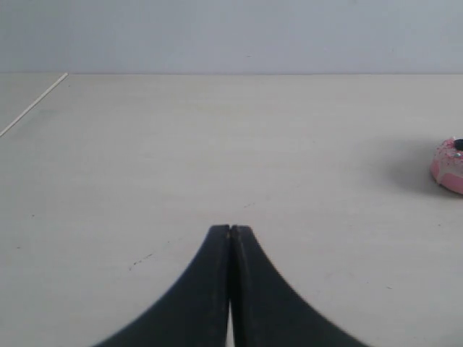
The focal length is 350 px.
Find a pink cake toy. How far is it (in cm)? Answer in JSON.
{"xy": [448, 164], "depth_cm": 36.3}
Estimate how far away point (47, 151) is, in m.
0.479
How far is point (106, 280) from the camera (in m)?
0.309
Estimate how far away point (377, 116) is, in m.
0.514
